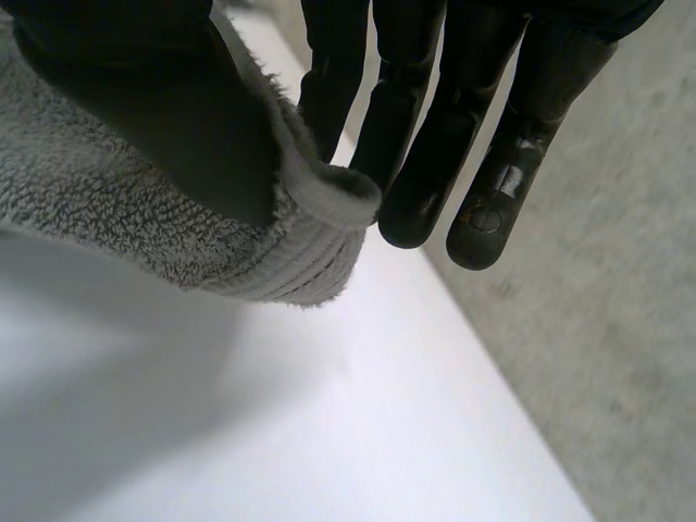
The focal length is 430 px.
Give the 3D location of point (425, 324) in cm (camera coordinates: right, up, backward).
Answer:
(10.1, -8.3, -53.0)

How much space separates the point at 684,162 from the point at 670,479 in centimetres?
38.8

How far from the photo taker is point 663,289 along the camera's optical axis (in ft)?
1.700

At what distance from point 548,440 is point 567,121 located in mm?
437

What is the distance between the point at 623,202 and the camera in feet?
1.751

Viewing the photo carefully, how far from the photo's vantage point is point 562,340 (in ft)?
1.899

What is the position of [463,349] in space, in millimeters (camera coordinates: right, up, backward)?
(160, -123, -573)

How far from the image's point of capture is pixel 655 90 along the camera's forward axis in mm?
510

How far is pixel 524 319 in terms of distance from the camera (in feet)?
1.976

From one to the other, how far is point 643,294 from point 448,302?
0.795ft

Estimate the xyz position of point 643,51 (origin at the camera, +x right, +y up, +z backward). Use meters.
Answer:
(0.362, 0.249, -0.513)

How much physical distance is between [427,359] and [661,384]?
304 mm

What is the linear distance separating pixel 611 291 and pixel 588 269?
39 millimetres

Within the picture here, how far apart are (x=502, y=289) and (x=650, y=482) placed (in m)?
0.297

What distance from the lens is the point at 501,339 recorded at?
620 mm

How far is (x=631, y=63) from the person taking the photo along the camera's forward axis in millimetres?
520

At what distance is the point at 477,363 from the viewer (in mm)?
579

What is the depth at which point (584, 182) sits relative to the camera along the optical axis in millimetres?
554
